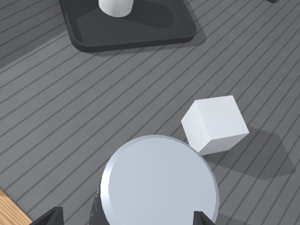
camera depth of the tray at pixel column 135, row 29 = 0.383 m.
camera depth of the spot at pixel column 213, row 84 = 0.374 m.
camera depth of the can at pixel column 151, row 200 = 0.171 m.
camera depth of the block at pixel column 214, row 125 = 0.290 m.
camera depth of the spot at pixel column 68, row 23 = 0.353 m.
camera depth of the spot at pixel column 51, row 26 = 0.358 m.
